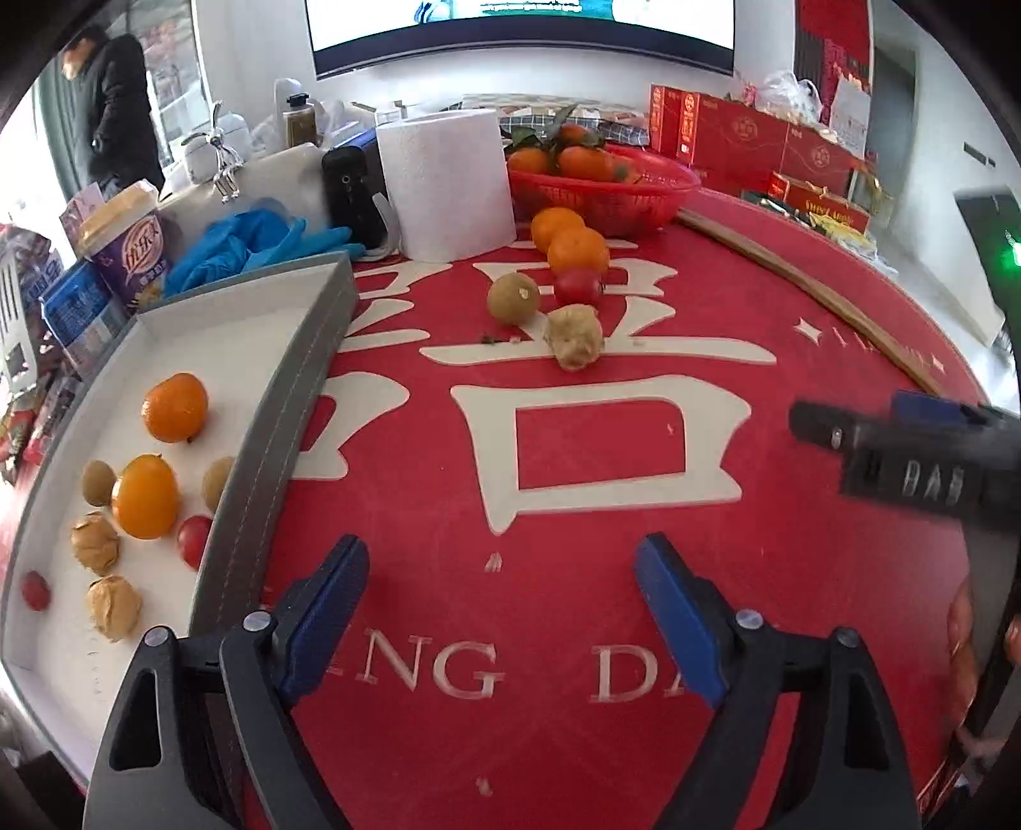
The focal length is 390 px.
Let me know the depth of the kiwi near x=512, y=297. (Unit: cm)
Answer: 17.6 centimetres
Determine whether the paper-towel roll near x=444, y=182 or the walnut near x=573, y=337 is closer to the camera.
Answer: the walnut
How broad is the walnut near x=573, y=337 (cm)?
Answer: 2.4 centimetres
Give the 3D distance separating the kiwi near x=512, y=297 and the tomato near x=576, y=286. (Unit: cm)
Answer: 3.7 centimetres
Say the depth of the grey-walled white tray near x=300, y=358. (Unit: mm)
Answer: 152 millimetres
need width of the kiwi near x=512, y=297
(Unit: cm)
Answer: 2.6 centimetres
